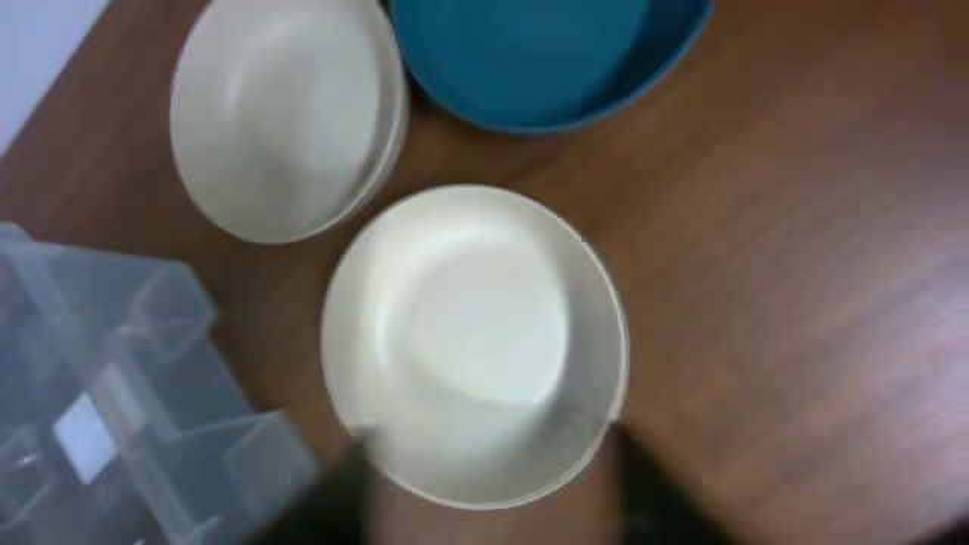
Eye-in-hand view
Q: Give the lateral move that would center the gripper on the bowl at column 476, row 335. (Unit: cm)
A: left 0.4 centimeters
Q: How far in front of the end effector tip, along its axis, is the bowl at column 476, row 335?
(A) 35.9 centimeters
(B) 23.3 centimeters
(C) 85.6 centimeters
(D) 55.4 centimeters
A: (B)
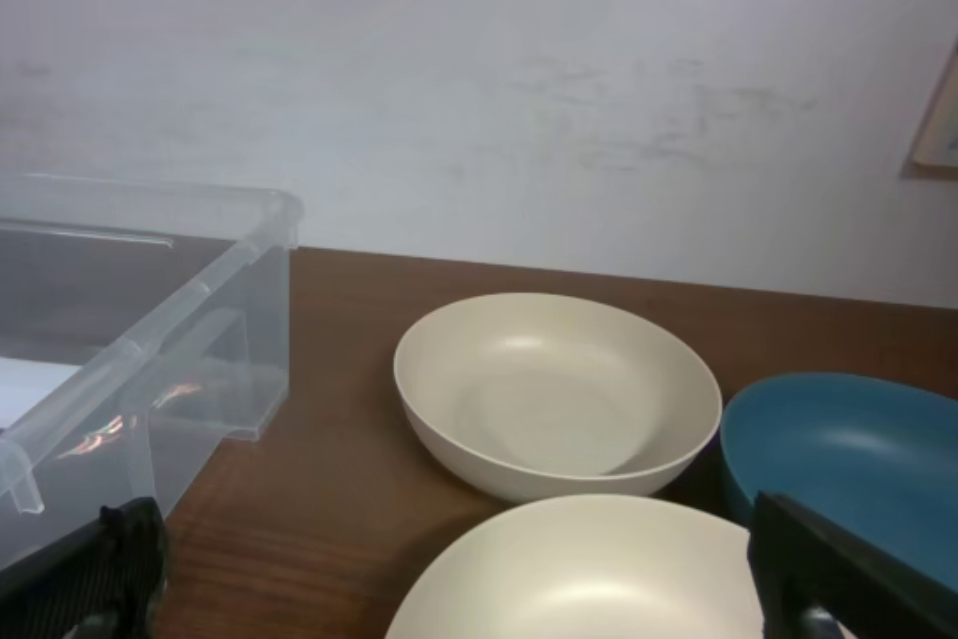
Q: Give the lateral move that would center the gripper on the bowl at column 561, row 398.
(A) right 8.2 centimeters
(B) left 8.2 centimeters
A: (A)
Q: How far in front of the end effector tip, along its axis, is the container at column 84, row 293?
(A) 14.2 centimeters
(B) 30.9 centimeters
(C) 6.6 centimeters
(D) 3.0 centimeters
A: (B)
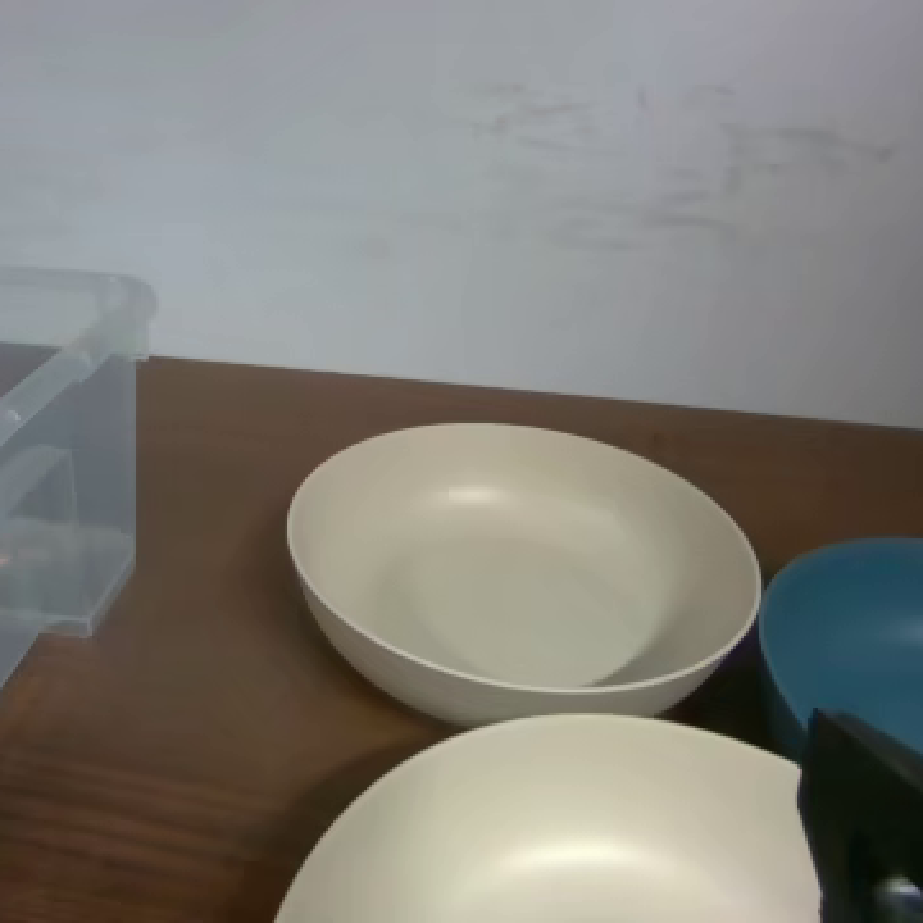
Q: Give the lateral move that would center the gripper on the bowl at column 529, row 575.
(A) right 8.2 centimeters
(B) left 8.2 centimeters
A: (A)
Q: How far in front of the end effector tip, along its axis, is the bowl at column 529, row 575?
(A) 45.8 centimeters
(B) 17.1 centimeters
(C) 28.0 centimeters
A: (C)
